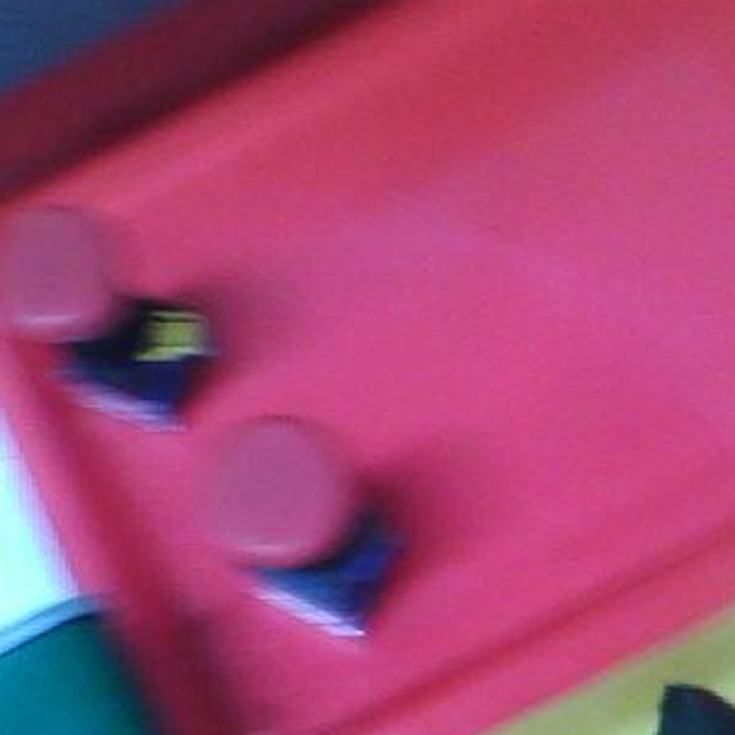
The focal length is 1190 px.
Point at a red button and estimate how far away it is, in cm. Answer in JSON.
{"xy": [285, 491], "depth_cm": 27.7}
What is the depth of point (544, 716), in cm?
31.3
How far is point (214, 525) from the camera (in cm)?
27.8
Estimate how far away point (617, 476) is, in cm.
34.2
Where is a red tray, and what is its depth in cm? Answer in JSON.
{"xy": [641, 234], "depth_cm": 36.6}
